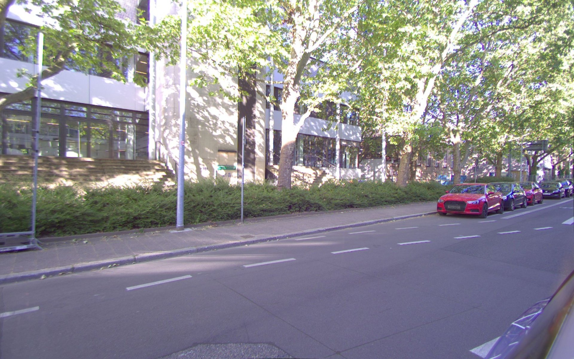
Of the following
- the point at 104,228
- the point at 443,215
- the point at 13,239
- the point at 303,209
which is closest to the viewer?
the point at 13,239

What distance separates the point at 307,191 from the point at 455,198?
20.3 feet

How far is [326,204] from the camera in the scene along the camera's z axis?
486 inches

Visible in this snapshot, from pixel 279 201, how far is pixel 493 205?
9.28 m

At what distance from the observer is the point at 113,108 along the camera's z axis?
61.0 feet

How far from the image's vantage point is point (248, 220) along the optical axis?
374 inches

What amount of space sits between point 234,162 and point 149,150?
482 centimetres

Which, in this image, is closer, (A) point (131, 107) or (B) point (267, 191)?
(B) point (267, 191)

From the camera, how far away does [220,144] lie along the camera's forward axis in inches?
700

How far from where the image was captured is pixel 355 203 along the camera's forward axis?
13348 millimetres

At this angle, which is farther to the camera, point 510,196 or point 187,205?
point 510,196

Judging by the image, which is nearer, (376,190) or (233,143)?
(376,190)

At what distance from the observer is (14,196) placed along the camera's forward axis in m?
6.68

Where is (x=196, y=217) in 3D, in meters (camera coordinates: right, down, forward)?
(-2.54, 1.15, 8.66)

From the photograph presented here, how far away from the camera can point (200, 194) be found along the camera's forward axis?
9.94 m

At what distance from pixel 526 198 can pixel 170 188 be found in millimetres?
18415

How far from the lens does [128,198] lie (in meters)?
8.12

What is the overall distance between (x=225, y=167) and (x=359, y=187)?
26.2 ft

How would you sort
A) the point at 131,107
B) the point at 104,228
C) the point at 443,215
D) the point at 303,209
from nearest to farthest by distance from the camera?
the point at 104,228 < the point at 303,209 < the point at 443,215 < the point at 131,107

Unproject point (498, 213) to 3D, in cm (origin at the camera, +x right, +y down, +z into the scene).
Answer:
(967, 161, 1335)

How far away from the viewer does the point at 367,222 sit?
10320mm

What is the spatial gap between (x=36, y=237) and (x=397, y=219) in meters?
11.0

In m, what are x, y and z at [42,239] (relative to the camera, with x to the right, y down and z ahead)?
(-5.07, 1.29, 6.25)
